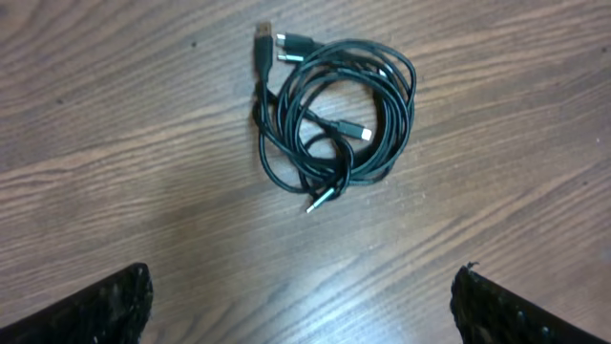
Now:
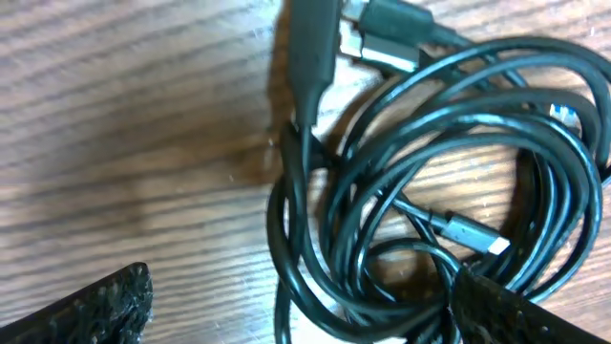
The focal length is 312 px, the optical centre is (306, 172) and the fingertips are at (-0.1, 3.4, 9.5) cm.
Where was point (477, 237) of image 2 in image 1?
[354, 129]
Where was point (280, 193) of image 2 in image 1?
[256, 107]
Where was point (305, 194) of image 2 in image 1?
[265, 104]
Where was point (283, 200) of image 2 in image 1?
[257, 109]
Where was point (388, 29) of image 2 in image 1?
[295, 47]
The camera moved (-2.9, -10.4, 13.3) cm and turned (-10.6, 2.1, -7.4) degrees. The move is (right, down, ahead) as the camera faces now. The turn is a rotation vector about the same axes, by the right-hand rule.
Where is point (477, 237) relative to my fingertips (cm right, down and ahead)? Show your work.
Same point in image 1: (354, 129)
Lens distortion: small
Corrected for the turn = (354, 129) rotated by (10.6, -2.1, 7.4) degrees = (353, 75)
Shift in y = 75 − 237 = -162 px
Pixels from centre = 75 − 172 = -97 px
Depth = (focal length × move down − pixels from centre × move ahead) / shift = (312 × (-10.4) − (-97) × 13.3) / (-162) = (-3244.8 − (-1290.1)) / (-162) = -1954.7 / (-162) = 12.1 cm
Right of the camera = (x − centre x) × depth / focal length = (477 − 306) × 12.1 / 312 = 6.6 cm
Down from the camera = (y − centre y) × depth / focal length = (237 − 172) × 12.1 / 312 = 2.5 cm
From the fingertips = (right, down, depth) − fingertips = (6.6, 2.5, 12.1) − (-0.1, 3.4, 9.5) = (6.7, -0.9, 2.6) cm
Would the fingertips close on that exact spot? no
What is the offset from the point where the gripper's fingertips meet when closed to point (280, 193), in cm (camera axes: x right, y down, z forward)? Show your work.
Same point in image 1: (256, 107)
Lens distortion: small
Corrected for the turn = (256, 107) rotated by (10.6, -2.1, 7.4) degrees = (254, 36)
Shift in y = 36 − 193 = -157 px
Pixels from centre = 36 − 172 = -136 px
Depth = (focal length × move down − pixels from centre × move ahead) / shift = (312 × (-10.4) − (-136) × 13.3) / (-157) = (-3244.8 − (-1808.8)) / (-157) = -1436 / (-157) = 9.1 cm
Right of the camera = (x − centre x) × depth / focal length = (280 − 306) × 9.1 / 312 = -0.8 cm
Down from the camera = (y − centre y) × depth / focal length = (193 − 172) × 9.1 / 312 = 0.6 cm
From the fingertips = (right, down, depth) − fingertips = (-0.8, 0.6, 9.1) − (-0.1, 3.4, 9.5) = (-0.7, -2.8, -0.4) cm
Would the fingertips close on that exact spot? no
